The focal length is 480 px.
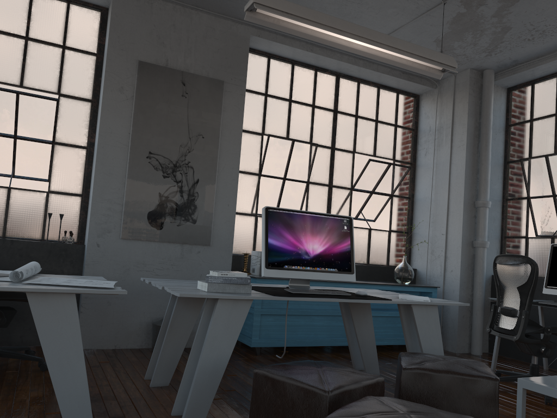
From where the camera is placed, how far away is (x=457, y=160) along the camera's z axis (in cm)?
564

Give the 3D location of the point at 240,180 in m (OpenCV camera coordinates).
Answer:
(-0.41, -0.45, 5.20)

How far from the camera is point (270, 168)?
17.5ft

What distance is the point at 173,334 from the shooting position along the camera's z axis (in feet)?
10.8

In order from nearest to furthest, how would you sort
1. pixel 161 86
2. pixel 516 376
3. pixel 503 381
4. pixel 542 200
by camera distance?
pixel 516 376, pixel 503 381, pixel 161 86, pixel 542 200

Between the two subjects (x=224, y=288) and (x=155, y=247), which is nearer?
(x=224, y=288)

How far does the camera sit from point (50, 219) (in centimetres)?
437

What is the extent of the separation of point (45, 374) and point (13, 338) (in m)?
1.00

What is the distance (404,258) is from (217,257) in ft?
7.43

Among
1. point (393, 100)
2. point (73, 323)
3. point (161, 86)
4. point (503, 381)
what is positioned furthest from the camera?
point (393, 100)

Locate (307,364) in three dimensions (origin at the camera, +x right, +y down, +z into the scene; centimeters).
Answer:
(14, 69, 232)

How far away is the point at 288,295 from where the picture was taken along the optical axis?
2.80m

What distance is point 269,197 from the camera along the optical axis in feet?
17.9

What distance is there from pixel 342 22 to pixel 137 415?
296 centimetres

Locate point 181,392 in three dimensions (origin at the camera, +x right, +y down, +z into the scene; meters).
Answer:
(-0.54, 0.95, 2.70)

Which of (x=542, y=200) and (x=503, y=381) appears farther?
(x=542, y=200)

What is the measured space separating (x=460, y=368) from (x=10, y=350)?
299cm

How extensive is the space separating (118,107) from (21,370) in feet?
7.63

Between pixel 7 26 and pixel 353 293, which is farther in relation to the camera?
pixel 7 26

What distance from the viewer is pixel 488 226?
5652mm

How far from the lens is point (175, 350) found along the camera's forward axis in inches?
130

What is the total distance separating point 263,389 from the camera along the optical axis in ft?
7.14

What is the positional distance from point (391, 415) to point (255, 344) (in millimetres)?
2843
